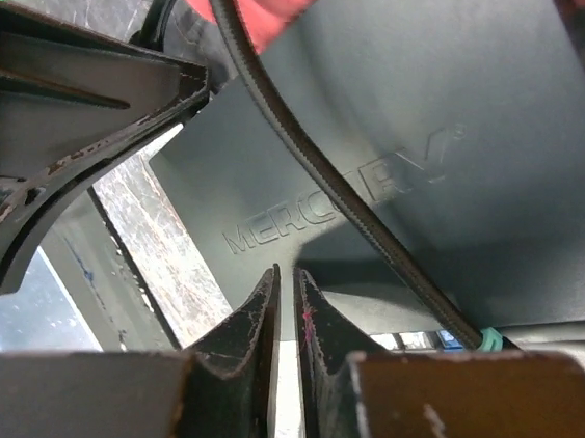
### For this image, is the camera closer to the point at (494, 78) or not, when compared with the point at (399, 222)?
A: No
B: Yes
B

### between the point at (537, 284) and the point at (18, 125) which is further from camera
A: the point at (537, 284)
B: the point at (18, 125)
B

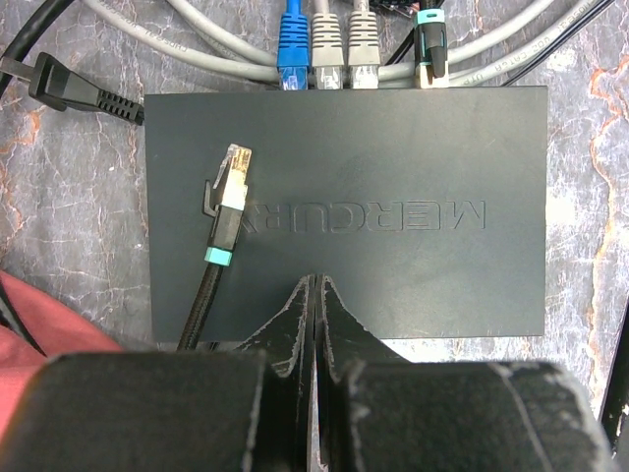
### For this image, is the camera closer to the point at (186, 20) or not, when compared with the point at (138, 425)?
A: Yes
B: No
B

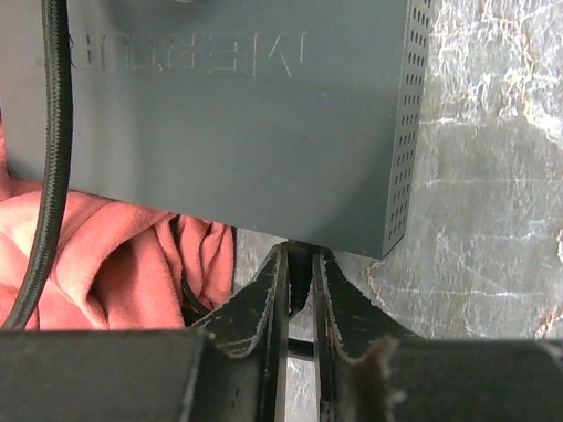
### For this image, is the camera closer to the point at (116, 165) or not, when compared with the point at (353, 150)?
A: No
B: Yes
A

